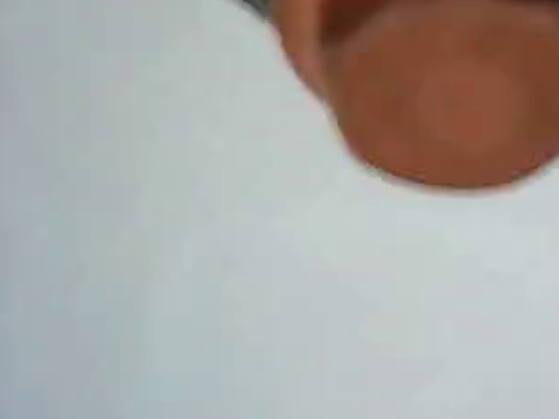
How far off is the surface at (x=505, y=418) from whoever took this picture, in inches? 9.7in
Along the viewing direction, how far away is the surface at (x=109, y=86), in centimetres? 20.4cm
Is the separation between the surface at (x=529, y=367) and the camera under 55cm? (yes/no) yes
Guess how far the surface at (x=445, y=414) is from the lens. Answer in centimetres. 24.5cm
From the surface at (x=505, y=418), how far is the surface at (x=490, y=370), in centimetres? 1.7cm
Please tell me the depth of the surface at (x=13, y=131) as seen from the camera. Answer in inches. 8.2in
